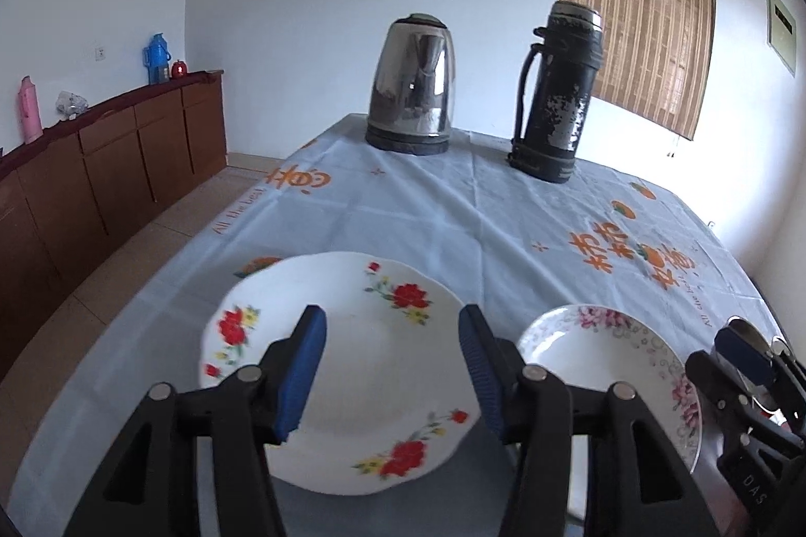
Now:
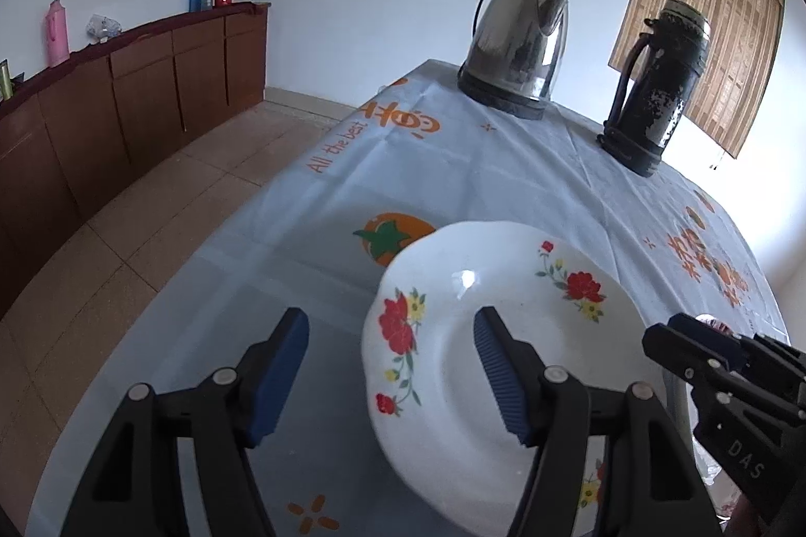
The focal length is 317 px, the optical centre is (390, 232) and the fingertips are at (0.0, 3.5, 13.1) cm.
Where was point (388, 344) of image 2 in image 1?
[222, 338]
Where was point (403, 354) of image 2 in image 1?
[234, 345]
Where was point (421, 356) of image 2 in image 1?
[251, 348]
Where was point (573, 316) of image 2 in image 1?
[401, 321]
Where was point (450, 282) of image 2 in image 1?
[283, 300]
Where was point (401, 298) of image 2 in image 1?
[238, 310]
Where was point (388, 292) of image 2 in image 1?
[227, 307]
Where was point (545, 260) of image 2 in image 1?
[371, 278]
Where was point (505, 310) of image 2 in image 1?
[334, 320]
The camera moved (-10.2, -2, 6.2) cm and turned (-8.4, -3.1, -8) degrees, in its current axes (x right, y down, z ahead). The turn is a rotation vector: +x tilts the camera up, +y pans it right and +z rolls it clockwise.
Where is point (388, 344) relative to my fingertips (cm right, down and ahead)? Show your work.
Match in image 1: (222, 338)
Lens distortion: too large to triangulate
Depth by eye: about 12.3 cm
Right of the camera: about -0.1 cm
Down from the camera: about 4.6 cm
From the fingertips = (right, down, depth) - fingertips = (-0.1, 4.6, 12.3) - (0.0, 3.5, 13.1) = (-0.1, 1.1, -0.8) cm
Between the fingers? yes
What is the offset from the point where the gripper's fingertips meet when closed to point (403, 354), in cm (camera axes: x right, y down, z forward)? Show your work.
Match in image 1: (234, 345)
Lens distortion: too large to triangulate
Depth by eye: about 12.6 cm
Right of the camera: about 0.5 cm
Down from the camera: about 5.2 cm
From the fingertips = (right, down, depth) - fingertips = (0.5, 5.2, 12.6) - (0.0, 3.5, 13.1) = (0.5, 1.7, -0.5) cm
Between the fingers? maybe
